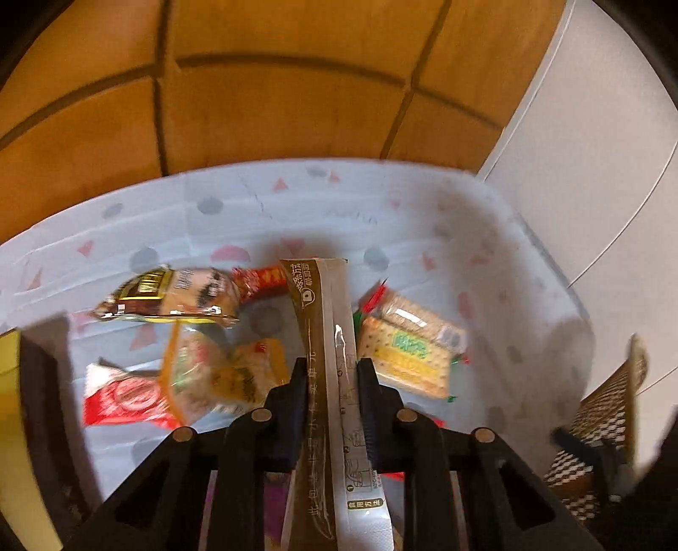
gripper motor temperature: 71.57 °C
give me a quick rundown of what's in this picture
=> a black gripper is reaching over a pale patterned surface, with a long brown and white packet between its fingers. several small wrapped packets in red, yellow, brown and clear wrapping are scattered around it. behind the surface there's an orange-brown panelled backdrop, and something woven is at the right edge.
Which has the larger distance to the camera, pixel 267,349 or the long brown-and-white stick packet at 326,339?
=> pixel 267,349
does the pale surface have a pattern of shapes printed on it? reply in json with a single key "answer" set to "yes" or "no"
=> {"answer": "yes"}
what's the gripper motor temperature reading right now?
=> the gripper motor is reading 71.57 °c.
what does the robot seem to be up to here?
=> picking up a packaged snack
